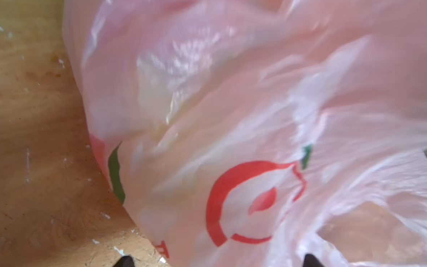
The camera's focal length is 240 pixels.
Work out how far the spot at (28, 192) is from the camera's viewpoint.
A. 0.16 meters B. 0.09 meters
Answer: A
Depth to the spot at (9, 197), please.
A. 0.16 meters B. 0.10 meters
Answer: A
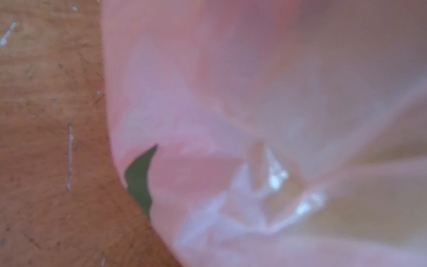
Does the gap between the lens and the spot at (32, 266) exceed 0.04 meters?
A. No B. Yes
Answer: B
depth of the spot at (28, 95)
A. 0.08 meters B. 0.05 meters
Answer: A
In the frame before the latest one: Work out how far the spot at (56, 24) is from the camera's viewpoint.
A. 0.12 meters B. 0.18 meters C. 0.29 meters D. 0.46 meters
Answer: B
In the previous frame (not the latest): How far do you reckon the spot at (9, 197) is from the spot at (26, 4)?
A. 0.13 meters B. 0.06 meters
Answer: A
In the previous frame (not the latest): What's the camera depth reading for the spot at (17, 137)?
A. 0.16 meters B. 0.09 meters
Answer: A
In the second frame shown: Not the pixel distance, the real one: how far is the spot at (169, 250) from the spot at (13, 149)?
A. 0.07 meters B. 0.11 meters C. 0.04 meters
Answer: A
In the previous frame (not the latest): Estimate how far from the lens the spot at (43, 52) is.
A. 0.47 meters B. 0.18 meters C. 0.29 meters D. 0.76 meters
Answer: B
